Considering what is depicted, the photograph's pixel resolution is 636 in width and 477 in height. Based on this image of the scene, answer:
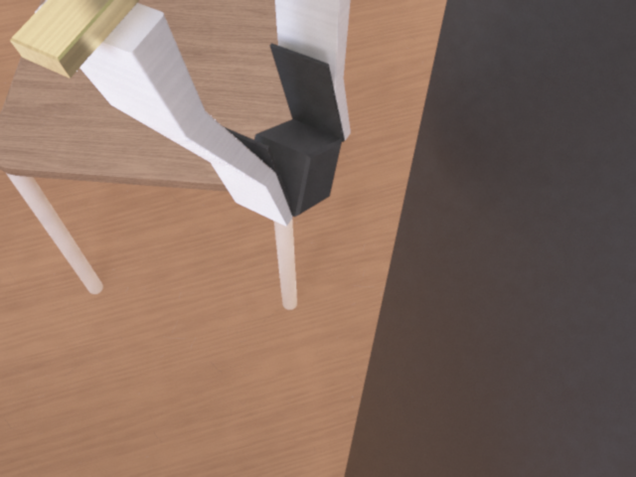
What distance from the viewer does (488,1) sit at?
17.1 cm

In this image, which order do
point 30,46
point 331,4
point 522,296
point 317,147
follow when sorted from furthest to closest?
point 317,147, point 331,4, point 522,296, point 30,46

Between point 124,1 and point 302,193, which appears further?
point 302,193

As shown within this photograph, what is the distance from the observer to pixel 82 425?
127.4 cm

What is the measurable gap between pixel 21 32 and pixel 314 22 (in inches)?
4.13

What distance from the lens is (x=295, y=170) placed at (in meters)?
0.250

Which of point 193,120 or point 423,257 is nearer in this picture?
point 193,120

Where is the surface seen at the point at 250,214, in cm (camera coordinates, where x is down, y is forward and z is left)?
(-5.0, 147.5, 13.8)

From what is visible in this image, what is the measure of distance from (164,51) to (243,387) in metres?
1.197

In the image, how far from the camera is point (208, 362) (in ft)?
4.360

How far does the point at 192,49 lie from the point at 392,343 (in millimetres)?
804

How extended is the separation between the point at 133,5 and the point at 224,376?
1.210 metres

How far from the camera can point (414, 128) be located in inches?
62.03

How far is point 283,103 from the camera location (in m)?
1.031

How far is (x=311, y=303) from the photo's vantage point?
1.384m

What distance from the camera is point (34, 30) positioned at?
5.74 inches

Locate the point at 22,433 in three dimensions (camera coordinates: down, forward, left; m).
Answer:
(0.345, 1.267, 0.522)
